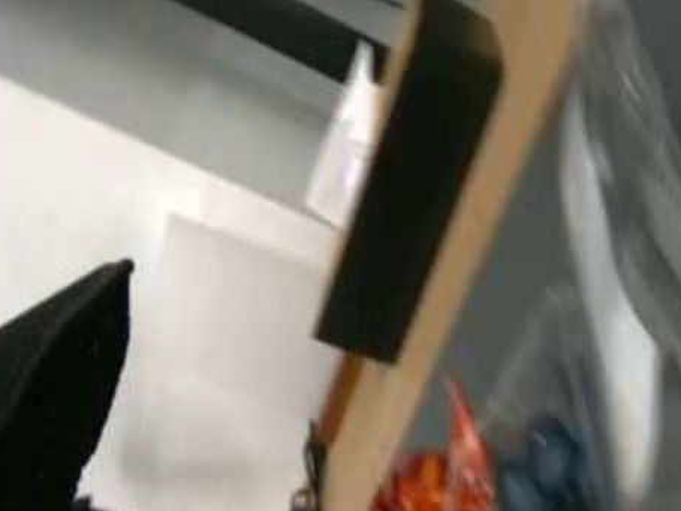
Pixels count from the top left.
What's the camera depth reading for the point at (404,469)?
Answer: about 0.461 metres
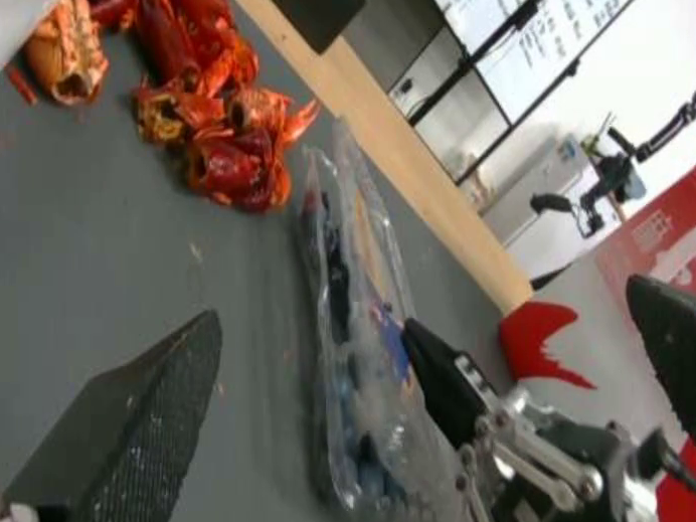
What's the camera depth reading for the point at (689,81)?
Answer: about 2.765 metres
